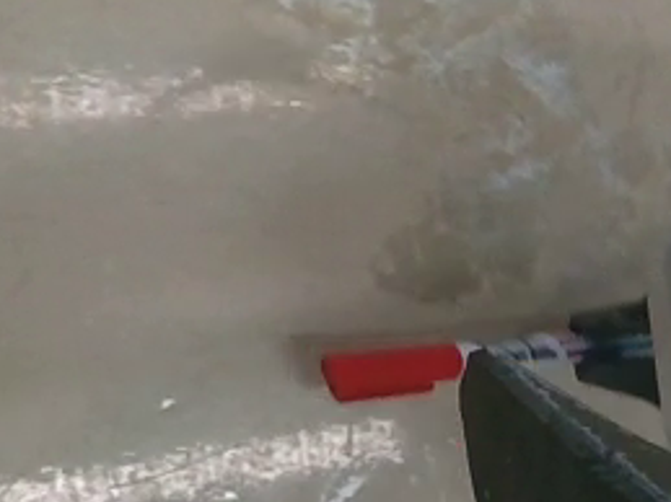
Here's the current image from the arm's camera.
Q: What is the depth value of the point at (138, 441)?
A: 10.9 inches
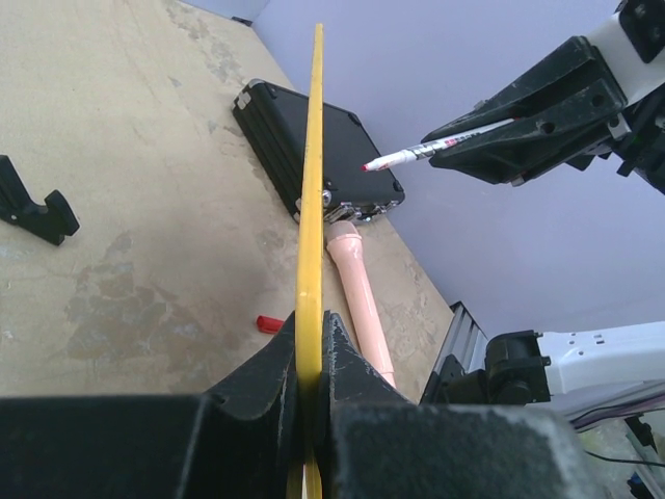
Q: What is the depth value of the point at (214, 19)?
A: 27.7 inches
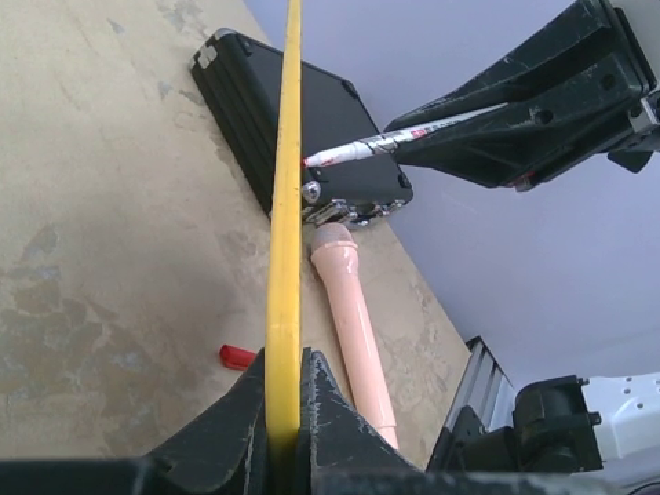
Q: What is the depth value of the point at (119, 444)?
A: 11.4 inches
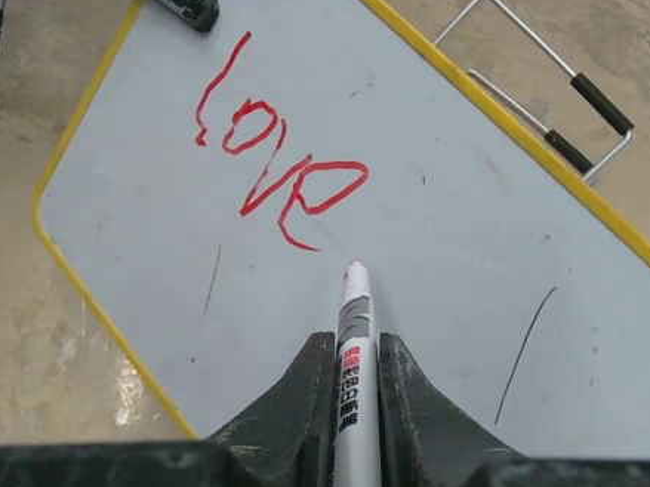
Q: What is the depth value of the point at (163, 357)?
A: 11.1 inches
